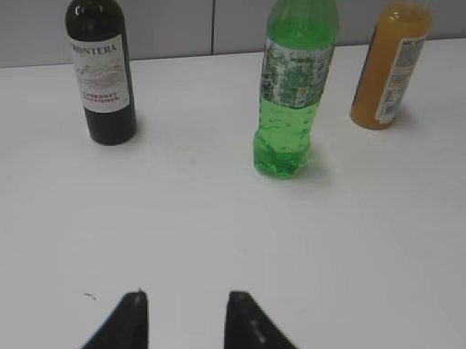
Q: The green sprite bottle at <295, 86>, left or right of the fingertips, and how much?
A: right: 10 cm
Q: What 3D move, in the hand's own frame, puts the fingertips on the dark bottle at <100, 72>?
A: left: 9 cm, up: 4 cm, forward: 40 cm
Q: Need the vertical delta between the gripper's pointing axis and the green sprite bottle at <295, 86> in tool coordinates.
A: up: 3 cm
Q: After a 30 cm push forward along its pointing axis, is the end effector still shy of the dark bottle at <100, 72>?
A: yes
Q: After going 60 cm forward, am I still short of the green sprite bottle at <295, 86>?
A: no
